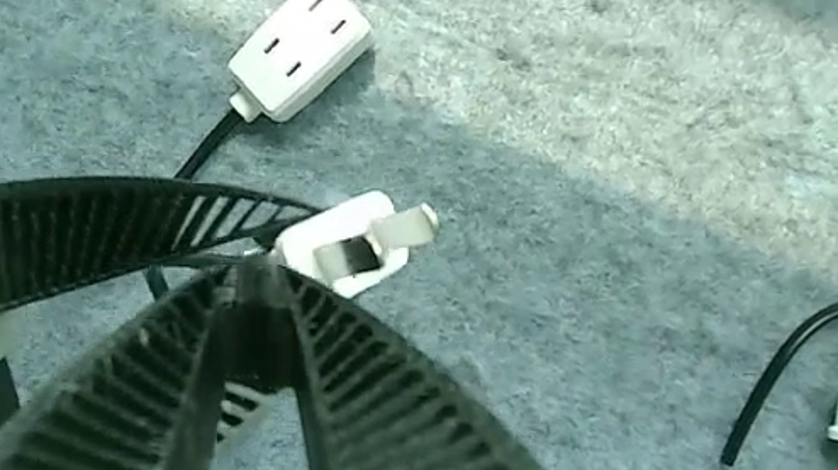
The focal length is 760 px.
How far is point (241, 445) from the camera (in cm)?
26.6
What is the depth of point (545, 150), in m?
0.281
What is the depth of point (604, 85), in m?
0.285
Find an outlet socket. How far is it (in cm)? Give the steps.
Location: (301, 46)
Opposite edges: (239, 111), (351, 0)
Size in pixels = sqrt((351 - 239)^2 + (111 - 0)^2) = 158 px
Real size ≈ 5.7 cm
Depth = focal length * real size / size in pixels = 760 * 5.7 / 158 = 27.4 cm
